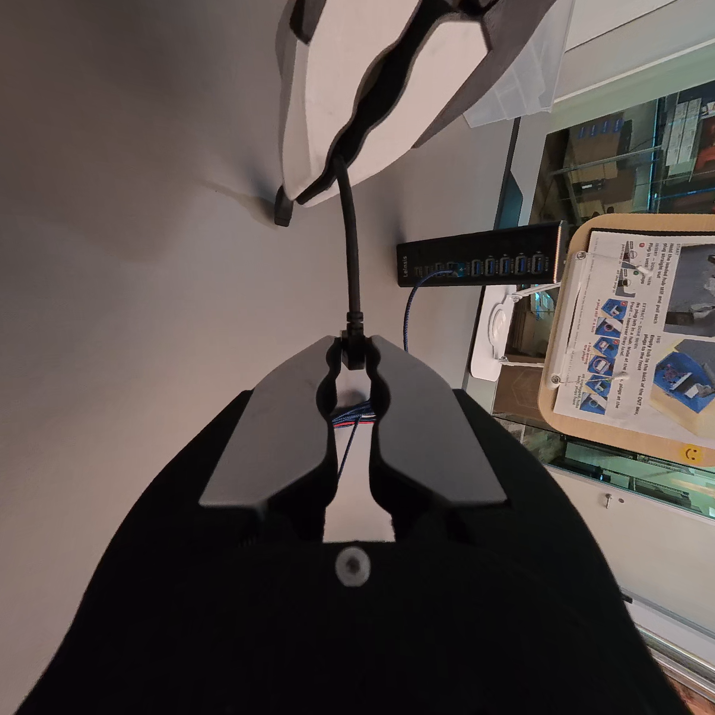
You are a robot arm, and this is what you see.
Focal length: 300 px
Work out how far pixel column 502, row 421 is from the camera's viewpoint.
about 310.8 cm
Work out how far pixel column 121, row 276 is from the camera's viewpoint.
about 17.7 cm
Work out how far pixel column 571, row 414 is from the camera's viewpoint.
about 44.9 cm
